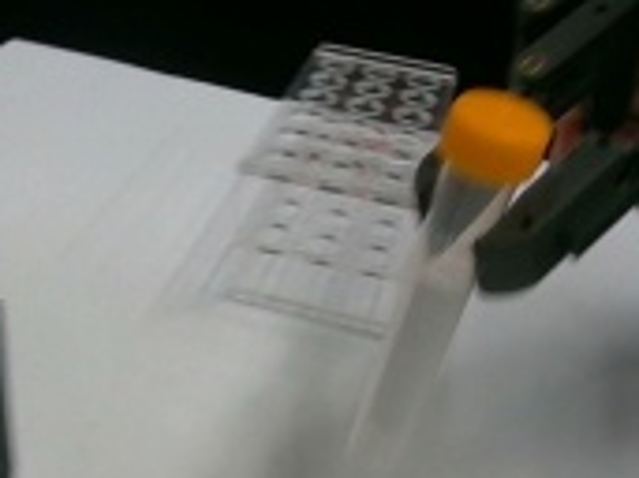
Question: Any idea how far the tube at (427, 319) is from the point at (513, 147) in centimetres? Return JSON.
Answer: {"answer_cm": 4.8}

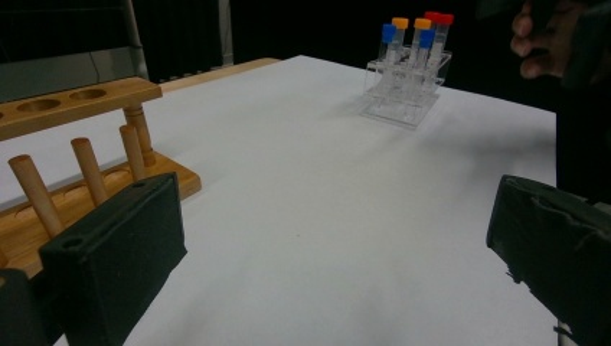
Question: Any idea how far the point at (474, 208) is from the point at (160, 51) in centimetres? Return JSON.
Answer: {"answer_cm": 244.8}

